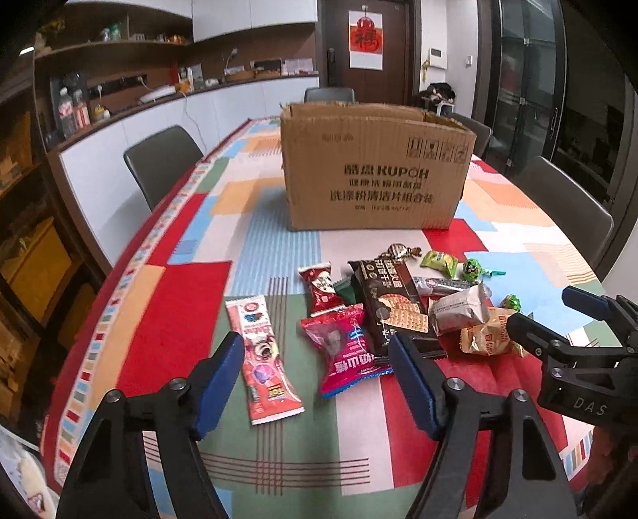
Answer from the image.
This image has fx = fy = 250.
Q1. Now determine: the point at [308, 468] or the point at [121, 217], which is farther from the camera?
A1. the point at [121, 217]

Q2. What's the distance to the point at [414, 401] from the camera position?
A2. 7.8 cm

Q3. Given the point at [423, 375] and the point at [332, 316], return the one closer to the camera.
A3. the point at [423, 375]

